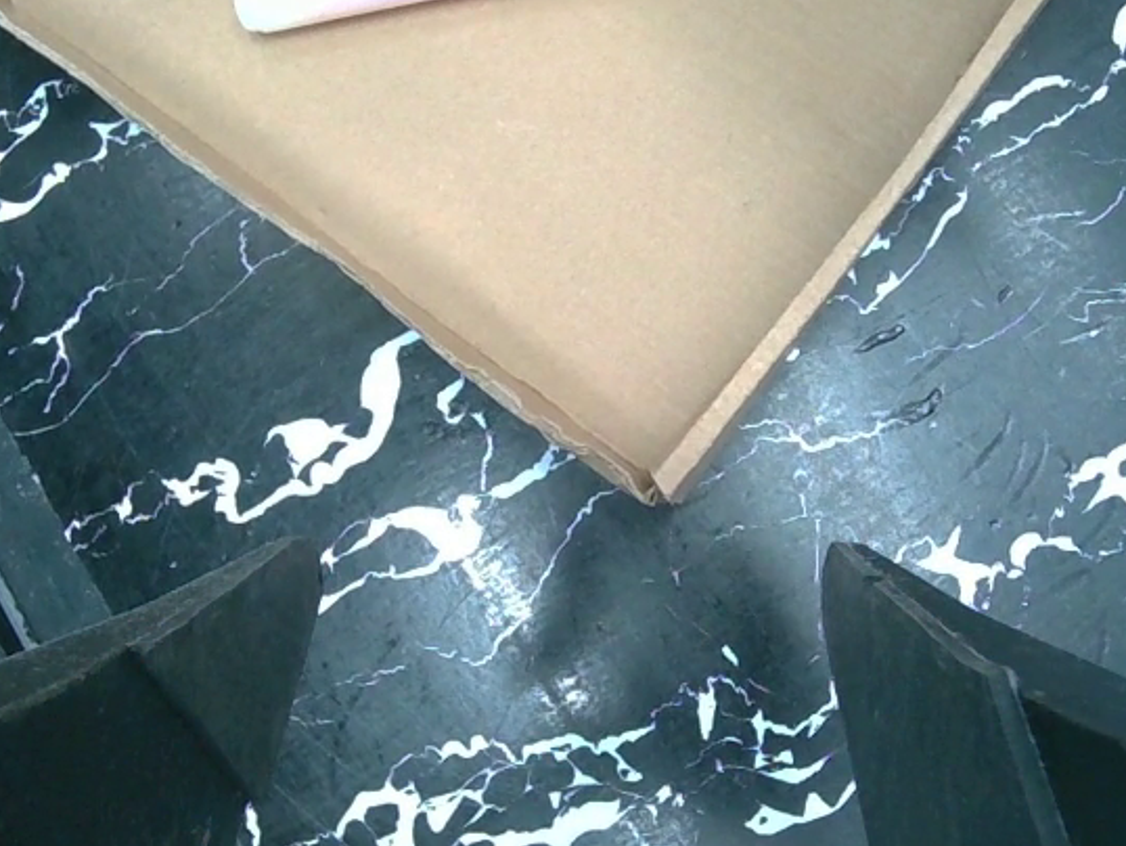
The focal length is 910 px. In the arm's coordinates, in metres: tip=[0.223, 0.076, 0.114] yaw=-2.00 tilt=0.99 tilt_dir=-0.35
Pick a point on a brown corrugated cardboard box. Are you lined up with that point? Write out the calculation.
Brown corrugated cardboard box: pixel (599, 158)
Going straight down, the gripper lands at: (619, 559)
Offset right in the image ≈ -0.004 m
Offset up in the image ≈ 0.112 m
Image right, in the arm's axes = (cos(yaw), sin(yaw)) = (cos(-2.00), sin(-2.00)) = (-0.416, -0.909)
Image up, in the arm's axes = (-sin(yaw), cos(yaw)) = (0.909, -0.416)
Move = offset right × image right + offset up × image up = -0.004 × (-0.416, -0.909) + 0.112 × (0.909, -0.416) = (0.103, -0.043) m
Target = tip + move = (0.223, 0.076) + (0.103, -0.043) = (0.326, 0.033) m
Distance to move = √(0.103² + (-0.043)²) = 0.112 m
Lined up (within 0.02 m)? 0.112 ≥ 0.02, so no
